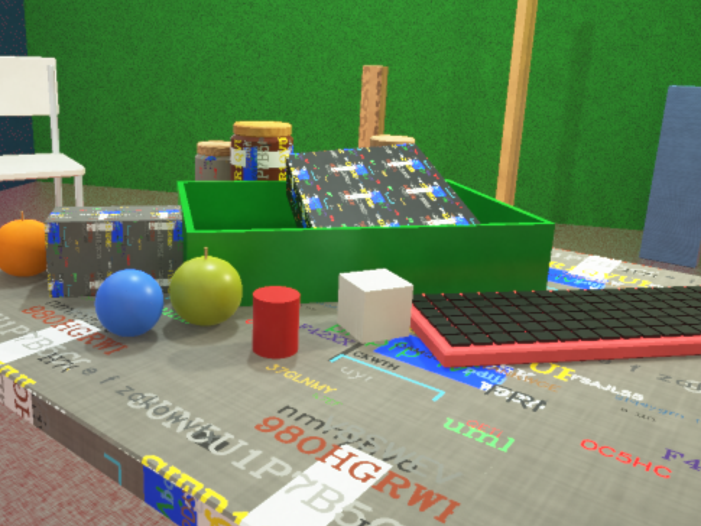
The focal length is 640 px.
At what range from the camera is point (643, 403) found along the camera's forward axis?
1.600 ft

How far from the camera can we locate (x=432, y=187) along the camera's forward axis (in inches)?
28.79

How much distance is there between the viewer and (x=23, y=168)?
220.2 cm

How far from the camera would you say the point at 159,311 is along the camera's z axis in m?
0.526

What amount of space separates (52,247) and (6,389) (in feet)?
0.559

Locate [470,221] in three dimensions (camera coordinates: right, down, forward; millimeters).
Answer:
(122, -43, 670)

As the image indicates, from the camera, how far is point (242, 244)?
597mm

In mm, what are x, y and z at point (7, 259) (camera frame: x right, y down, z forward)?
(-349, -3, 624)

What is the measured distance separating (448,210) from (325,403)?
12.07 inches

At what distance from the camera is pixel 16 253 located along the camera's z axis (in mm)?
623

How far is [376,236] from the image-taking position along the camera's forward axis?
0.634 metres

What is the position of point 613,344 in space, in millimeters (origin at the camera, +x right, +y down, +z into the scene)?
(214, 66, 552)

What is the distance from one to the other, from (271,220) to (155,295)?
0.354 meters

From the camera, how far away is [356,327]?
21.99 inches

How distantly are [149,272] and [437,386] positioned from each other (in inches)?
12.10

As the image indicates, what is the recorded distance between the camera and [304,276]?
625 millimetres
